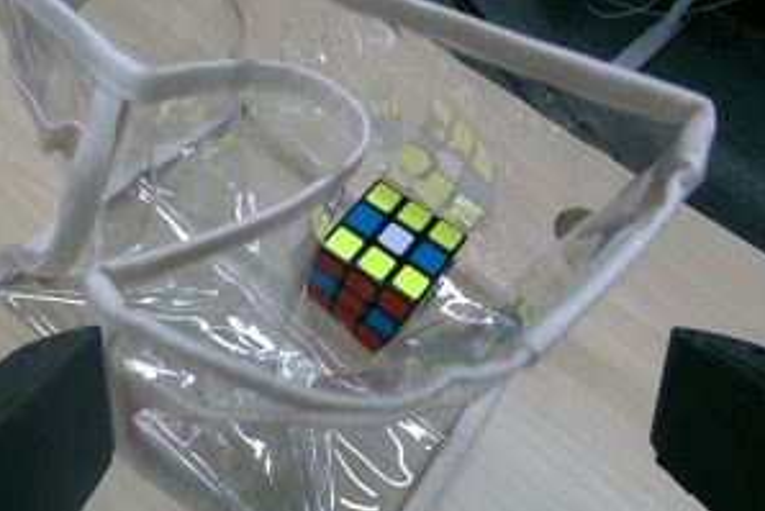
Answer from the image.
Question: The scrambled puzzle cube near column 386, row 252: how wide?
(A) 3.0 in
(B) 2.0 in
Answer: (A)

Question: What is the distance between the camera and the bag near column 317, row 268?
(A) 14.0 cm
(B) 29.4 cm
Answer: (B)

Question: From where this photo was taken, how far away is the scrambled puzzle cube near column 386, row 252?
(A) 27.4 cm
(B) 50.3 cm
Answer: (A)

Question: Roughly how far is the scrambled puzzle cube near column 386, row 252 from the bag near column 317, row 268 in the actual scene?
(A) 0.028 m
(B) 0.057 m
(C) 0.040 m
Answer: (C)

